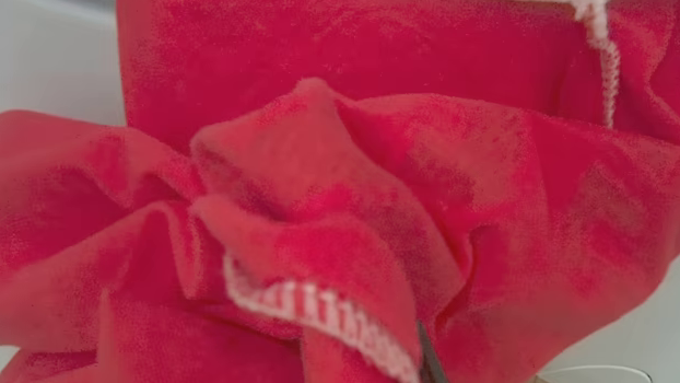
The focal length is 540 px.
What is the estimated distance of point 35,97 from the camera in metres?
0.174

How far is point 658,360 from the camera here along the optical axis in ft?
0.977

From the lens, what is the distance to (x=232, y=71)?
0.408 ft

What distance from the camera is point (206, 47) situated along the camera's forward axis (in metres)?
0.123

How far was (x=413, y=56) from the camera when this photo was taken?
122mm

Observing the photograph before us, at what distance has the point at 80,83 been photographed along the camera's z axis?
0.172m

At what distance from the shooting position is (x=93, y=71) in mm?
169

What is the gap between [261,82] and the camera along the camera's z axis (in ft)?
0.410

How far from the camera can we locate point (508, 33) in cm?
12.3
